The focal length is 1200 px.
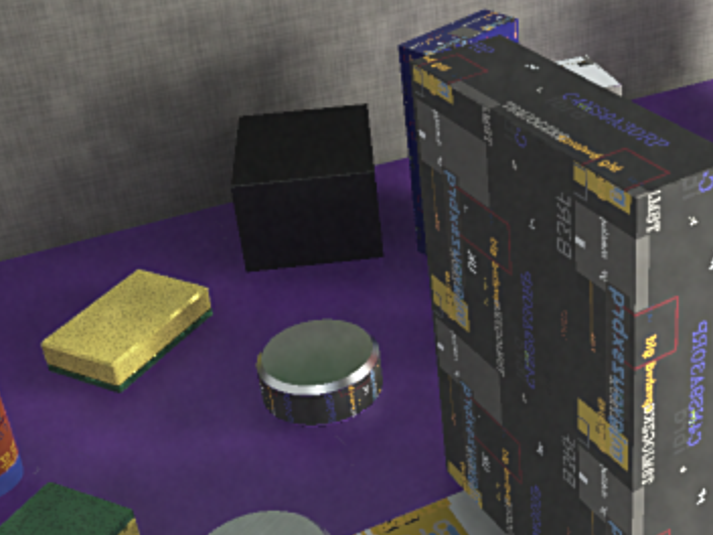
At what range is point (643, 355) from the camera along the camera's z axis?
1.713 feet

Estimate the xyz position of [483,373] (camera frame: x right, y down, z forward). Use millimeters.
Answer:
(71, 59, 670)

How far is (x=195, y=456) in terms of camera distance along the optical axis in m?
0.814

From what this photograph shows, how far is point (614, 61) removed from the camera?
119.7 cm

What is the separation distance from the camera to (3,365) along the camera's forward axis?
93.0 centimetres

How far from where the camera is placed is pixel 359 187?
3.168ft

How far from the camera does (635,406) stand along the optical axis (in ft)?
1.754

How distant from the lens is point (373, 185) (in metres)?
0.965

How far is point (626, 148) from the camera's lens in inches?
20.24

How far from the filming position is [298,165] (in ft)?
3.219
